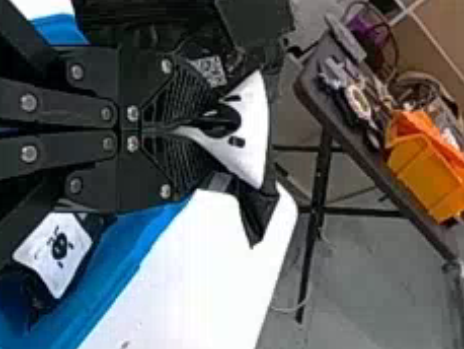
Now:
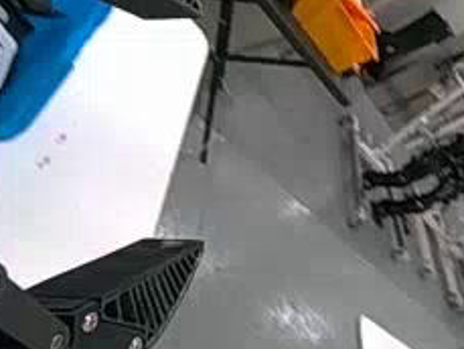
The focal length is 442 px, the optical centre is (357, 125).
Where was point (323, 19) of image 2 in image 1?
[419, 167]
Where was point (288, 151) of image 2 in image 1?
[390, 305]
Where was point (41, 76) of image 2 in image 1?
[103, 282]
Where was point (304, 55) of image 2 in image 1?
[402, 208]
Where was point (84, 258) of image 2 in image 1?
out of view
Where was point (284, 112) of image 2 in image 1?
[384, 261]
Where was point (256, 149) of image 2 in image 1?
[355, 304]
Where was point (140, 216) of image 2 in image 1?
out of view
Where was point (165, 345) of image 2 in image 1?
out of view
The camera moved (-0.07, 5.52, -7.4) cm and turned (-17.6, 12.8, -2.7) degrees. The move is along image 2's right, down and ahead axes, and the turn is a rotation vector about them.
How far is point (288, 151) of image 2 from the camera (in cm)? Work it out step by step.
In image 1: (390, 305)
Lens distortion: small
Corrected for the turn = (390, 305) rotated by (17.6, -12.8, 2.7) degrees = (286, 160)
Disparity in y = 160 − 151 = 9 px, too small to triangulate
Depth by eye ≈ 272.7 cm
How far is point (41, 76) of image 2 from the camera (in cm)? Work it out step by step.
In image 1: (103, 282)
Lens distortion: small
Corrected for the turn = (103, 282) rotated by (17.6, -12.8, 2.7) degrees = (-34, 138)
Disparity in x = -34 − 41 = -75 px
Pixels from centre = -34 − 357 = -391 px
Depth = (focal length × move right − pixels from centre × move ahead) ÷ disparity = (442 × (-0.07) − (-391) × (-7.4)) ÷ (-75) = (-30.94 − 2893.4) ÷ (-75) = -2924.34 ÷ (-75) = 39.0 cm
